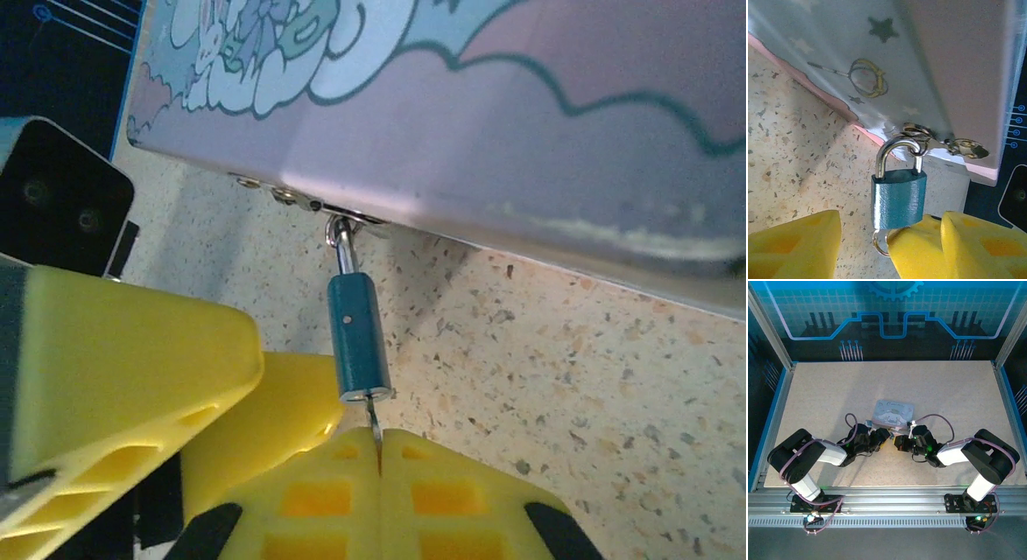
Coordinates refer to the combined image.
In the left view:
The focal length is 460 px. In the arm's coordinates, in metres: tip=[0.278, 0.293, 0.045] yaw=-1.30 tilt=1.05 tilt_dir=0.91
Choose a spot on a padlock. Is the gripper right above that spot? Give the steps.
Padlock: at (356, 333)
Spot straight below the gripper: (483, 447)
Gap right in the picture ≈ 0.002 m
Gap up in the picture ≈ 0.023 m
Picture right, in the arm's axes = (cos(yaw), sin(yaw)) = (cos(-1.30), sin(-1.30)) = (0.267, -0.964)
Picture up, in the arm's axes = (-sin(yaw), cos(yaw)) = (0.964, 0.267)
Move = gap right * picture right + gap up * picture up = 0.002 * (0.267, -0.964) + 0.023 * (0.964, 0.267) = (0.023, 0.004) m
Goal = tip + move = (0.278, 0.293) + (0.023, 0.004) = (0.301, 0.297) m
Length of the move = sqrt(0.023^2 + 0.004^2) = 0.023 m
Lined up (within 0.02 m)? 0.023 >= 0.02, so no
